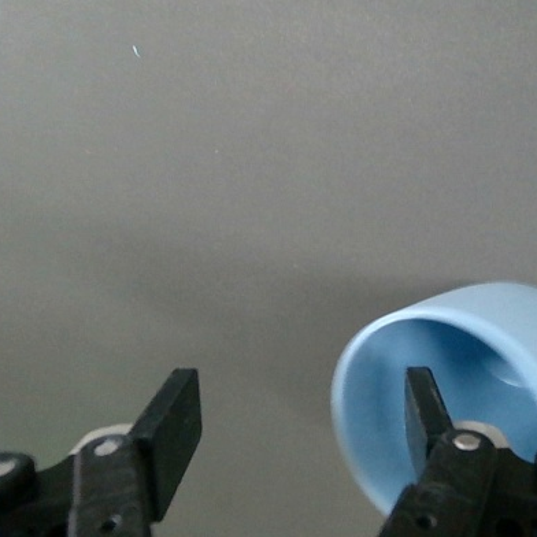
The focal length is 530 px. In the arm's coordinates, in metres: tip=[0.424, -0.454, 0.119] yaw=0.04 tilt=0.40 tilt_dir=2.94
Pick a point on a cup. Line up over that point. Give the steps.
Cup: at (517, 332)
Going straight down, the gripper lands at: (353, 373)
Offset right in the picture ~ 0.061 m
Offset up in the picture ~ 0.018 m
Picture right, in the arm's axes = (cos(yaw), sin(yaw)) = (cos(0.04), sin(0.04)) = (0.999, 0.040)
Picture up, in the arm's axes = (-sin(yaw), cos(yaw)) = (-0.040, 0.999)
Move = offset right * picture right + offset up * picture up = 0.061 * (0.999, 0.040) + 0.018 * (-0.040, 0.999) = (0.060, 0.020) m
New position = tip + move = (0.424, -0.454) + (0.060, 0.020) = (0.484, -0.434) m
Length of the move = sqrt(0.060**2 + 0.020**2) = 0.063 m
Lined up to begin with (within 0.02 m)? 0.063 >= 0.02, so no
